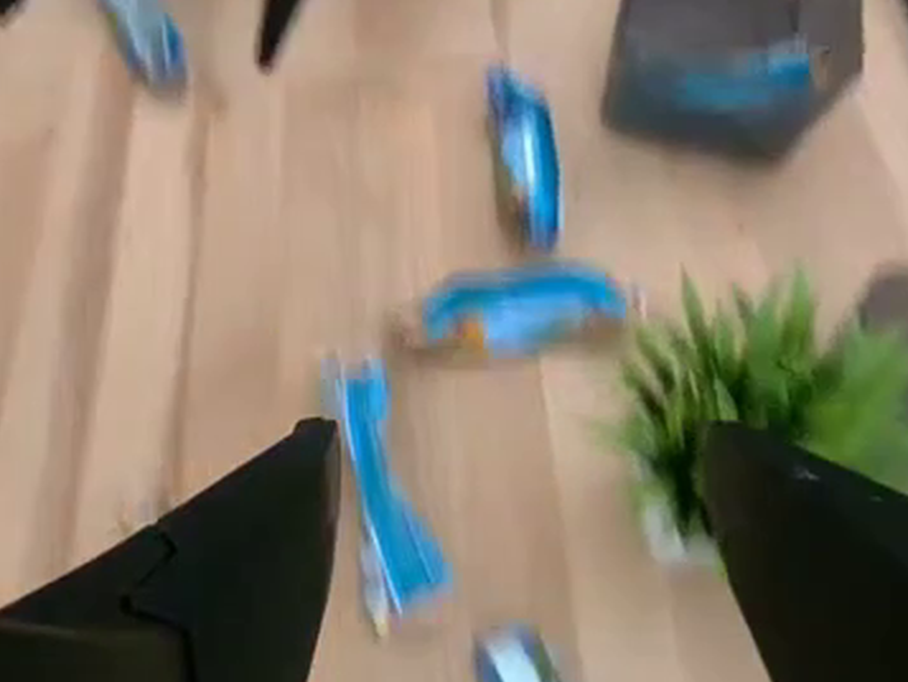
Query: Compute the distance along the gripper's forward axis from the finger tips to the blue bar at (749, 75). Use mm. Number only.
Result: 404
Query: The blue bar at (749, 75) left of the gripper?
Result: No.
